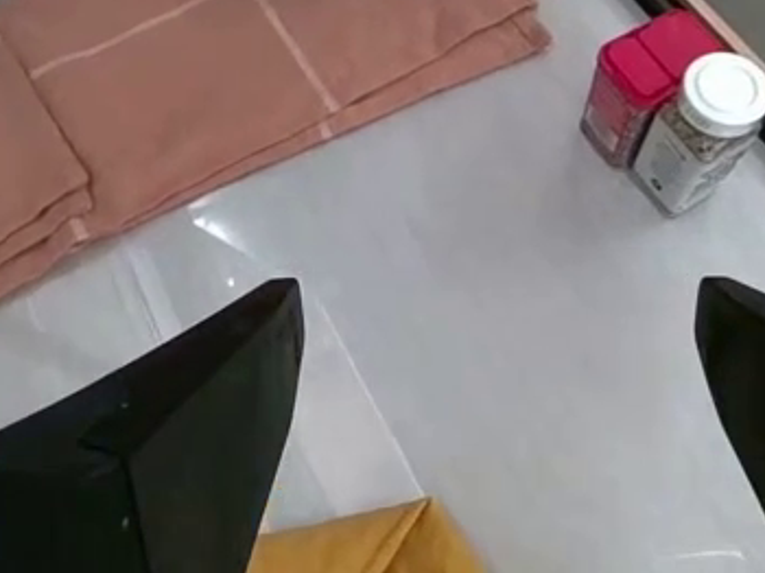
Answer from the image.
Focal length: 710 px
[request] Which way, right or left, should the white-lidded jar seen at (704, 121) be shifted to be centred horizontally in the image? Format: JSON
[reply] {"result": "left"}
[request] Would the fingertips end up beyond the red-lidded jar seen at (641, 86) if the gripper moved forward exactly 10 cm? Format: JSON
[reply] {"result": false}
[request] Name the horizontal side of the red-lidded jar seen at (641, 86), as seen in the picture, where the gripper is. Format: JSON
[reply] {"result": "left"}
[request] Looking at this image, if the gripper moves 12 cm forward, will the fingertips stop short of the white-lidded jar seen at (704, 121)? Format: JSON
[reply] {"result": true}
